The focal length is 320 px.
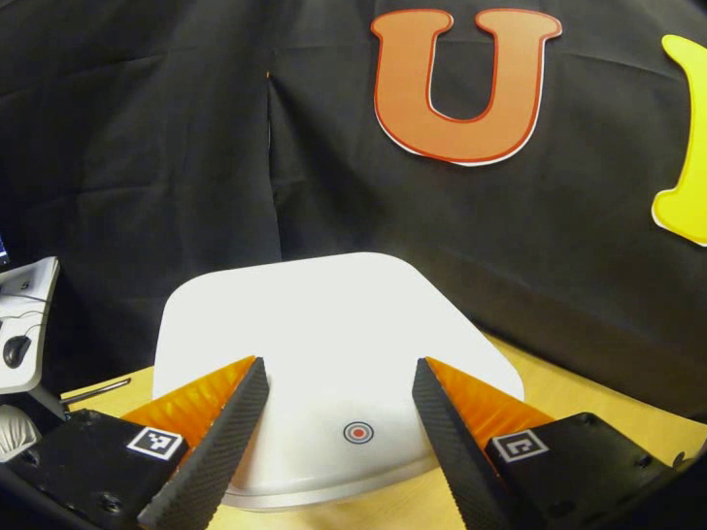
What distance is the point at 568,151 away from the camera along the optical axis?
0.264 m

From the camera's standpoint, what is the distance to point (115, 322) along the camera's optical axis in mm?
736

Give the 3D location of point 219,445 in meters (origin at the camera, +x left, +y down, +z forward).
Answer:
(0.045, 0.070, 0.081)

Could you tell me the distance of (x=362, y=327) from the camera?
184mm

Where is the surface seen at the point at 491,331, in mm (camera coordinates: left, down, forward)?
(-236, 132, 484)

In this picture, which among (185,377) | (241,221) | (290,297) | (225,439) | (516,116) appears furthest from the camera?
(241,221)

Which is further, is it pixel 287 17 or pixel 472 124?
pixel 287 17

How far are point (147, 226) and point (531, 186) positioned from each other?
31.53 inches

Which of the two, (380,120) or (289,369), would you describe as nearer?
(289,369)

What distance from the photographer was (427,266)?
47.6 cm

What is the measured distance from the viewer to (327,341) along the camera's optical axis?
0.570 ft

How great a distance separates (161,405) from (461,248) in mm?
406

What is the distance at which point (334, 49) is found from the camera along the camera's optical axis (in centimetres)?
44.7

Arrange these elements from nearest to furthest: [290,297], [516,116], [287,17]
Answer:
[290,297]
[516,116]
[287,17]

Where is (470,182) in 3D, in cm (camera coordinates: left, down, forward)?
(-15.3, -12.1, 37.0)

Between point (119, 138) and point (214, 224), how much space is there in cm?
35.3

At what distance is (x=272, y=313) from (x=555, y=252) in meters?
0.328

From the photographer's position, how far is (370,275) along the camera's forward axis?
0.751ft

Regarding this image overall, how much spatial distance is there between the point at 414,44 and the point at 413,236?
34.7cm

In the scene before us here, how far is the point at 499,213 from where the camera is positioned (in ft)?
1.171

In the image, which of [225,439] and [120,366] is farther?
[120,366]

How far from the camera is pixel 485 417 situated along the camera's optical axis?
0.306 ft

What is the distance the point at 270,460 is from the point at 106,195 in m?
0.783
